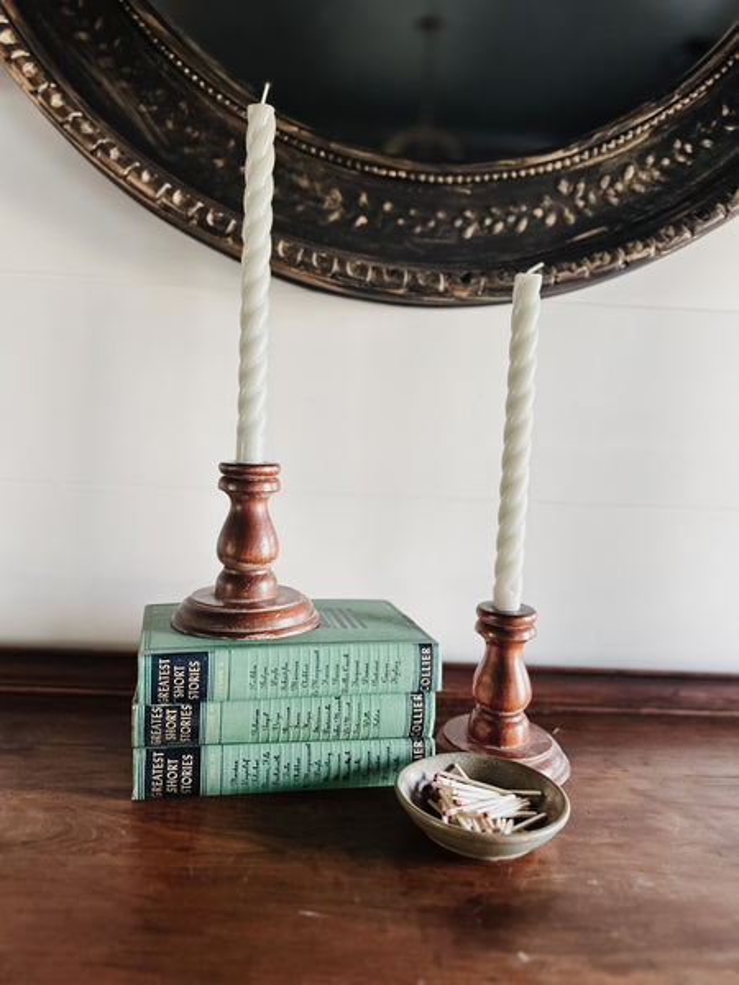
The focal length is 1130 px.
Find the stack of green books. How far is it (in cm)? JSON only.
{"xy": [283, 705], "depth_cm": 71.5}
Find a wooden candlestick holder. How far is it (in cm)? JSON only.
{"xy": [504, 700], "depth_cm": 75.3}
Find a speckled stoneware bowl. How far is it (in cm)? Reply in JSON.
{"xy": [483, 775], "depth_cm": 71.5}
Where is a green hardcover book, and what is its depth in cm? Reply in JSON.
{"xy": [283, 718], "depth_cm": 71.6}
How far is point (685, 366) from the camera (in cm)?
90.8
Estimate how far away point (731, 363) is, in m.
0.909
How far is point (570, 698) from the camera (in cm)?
89.8
